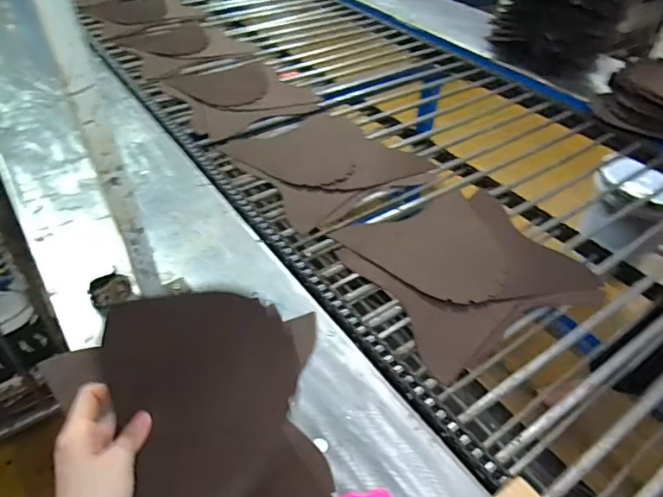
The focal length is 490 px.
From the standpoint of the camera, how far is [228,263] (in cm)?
72.9

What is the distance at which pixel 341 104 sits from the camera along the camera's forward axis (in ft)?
3.699

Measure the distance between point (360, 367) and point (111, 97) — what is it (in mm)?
858

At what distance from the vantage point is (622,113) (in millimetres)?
1080

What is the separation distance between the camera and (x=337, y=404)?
55.7 centimetres

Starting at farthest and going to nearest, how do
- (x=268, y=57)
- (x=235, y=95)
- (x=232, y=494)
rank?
(x=268, y=57) → (x=235, y=95) → (x=232, y=494)

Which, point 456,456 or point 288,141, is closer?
point 456,456

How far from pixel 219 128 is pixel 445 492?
2.681 ft

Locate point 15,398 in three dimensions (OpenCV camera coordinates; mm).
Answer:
(-684, 324, 1051)

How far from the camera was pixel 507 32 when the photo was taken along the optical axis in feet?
4.391

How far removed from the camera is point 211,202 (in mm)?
826

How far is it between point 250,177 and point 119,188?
1.317 feet

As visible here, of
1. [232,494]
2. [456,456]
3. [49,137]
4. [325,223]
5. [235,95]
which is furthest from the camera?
[235,95]

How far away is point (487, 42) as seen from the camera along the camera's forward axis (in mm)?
1368

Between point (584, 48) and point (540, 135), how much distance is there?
0.273 meters

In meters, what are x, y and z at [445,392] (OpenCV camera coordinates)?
(0.140, 0.177, 0.598)

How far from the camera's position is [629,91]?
1.079 m

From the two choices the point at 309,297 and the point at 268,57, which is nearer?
the point at 309,297

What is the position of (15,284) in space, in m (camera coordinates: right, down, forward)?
(-0.597, 0.068, 0.919)

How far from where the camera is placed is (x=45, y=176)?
0.833 meters

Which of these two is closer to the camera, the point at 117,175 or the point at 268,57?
the point at 117,175

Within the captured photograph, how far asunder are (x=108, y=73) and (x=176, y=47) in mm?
223

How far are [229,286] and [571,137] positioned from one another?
2.805 ft
